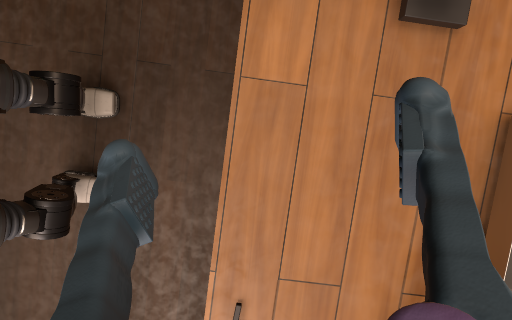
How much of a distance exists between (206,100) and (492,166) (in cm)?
96.1

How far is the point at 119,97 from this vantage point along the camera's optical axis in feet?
4.12

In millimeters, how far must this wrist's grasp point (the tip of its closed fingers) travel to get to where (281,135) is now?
413

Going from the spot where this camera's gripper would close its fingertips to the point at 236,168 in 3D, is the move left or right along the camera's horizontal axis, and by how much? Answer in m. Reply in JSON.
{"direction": "left", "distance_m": 0.036}

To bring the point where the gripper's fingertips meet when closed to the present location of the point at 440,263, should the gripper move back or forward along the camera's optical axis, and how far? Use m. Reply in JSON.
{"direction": "back", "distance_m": 0.071}

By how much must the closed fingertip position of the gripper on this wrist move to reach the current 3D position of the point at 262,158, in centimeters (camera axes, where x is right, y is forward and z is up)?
(0.7, 41.3, -0.6)

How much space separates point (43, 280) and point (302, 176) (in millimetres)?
1307

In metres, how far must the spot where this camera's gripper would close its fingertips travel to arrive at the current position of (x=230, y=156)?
0.41

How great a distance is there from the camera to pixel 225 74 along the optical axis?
1.27 metres

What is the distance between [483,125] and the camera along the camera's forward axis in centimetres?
55.2

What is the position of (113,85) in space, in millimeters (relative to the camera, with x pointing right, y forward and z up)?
(-547, 1260, 286)

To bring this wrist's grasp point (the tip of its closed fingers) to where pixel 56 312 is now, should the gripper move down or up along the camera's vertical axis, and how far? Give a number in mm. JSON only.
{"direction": "down", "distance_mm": 44}

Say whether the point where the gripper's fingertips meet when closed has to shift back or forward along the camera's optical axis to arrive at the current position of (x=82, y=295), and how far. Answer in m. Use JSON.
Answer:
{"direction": "back", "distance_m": 0.056}

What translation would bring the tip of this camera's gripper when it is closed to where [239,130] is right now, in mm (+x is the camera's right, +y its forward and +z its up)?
(-31, 407, 40)

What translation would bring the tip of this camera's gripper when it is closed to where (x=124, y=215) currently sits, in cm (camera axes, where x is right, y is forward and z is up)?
(-4.7, -2.6, -2.7)

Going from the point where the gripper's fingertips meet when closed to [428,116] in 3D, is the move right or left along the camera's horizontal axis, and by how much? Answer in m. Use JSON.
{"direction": "right", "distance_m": 0.050}

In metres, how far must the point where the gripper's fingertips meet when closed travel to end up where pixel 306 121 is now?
0.42

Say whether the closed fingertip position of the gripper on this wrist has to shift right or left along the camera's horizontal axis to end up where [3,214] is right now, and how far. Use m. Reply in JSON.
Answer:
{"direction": "left", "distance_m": 0.603}

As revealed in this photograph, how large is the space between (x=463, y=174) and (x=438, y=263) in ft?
0.09

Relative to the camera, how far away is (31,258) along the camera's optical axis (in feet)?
4.34
